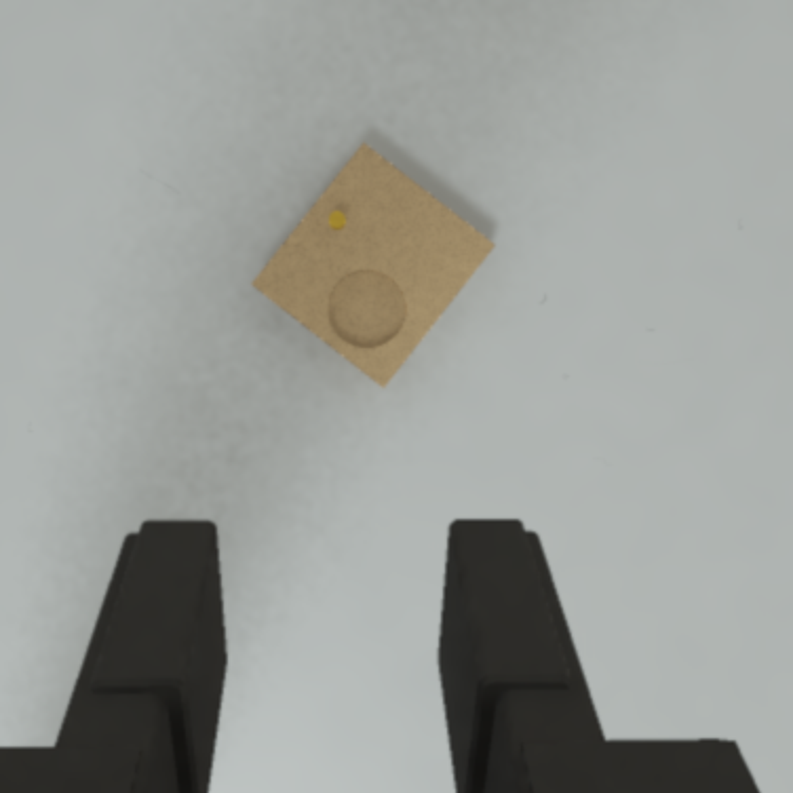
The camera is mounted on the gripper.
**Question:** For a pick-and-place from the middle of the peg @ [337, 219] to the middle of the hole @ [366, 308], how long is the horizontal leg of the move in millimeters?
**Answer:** 42mm.

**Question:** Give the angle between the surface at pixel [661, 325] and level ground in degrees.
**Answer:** 0 deg.

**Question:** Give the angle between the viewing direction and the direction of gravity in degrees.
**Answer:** 4 deg.

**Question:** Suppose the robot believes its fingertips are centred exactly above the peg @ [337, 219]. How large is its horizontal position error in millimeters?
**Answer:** 99mm.

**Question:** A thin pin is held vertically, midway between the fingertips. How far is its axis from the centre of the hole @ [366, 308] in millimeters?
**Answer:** 60mm.

